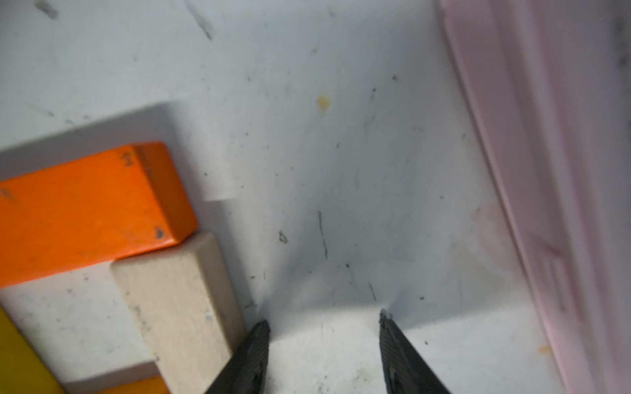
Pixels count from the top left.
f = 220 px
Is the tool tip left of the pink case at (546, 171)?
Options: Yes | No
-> Yes
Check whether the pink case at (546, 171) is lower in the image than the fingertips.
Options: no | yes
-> no
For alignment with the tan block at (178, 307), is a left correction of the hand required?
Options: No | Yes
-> Yes
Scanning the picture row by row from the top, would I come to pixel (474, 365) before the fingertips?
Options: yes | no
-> no
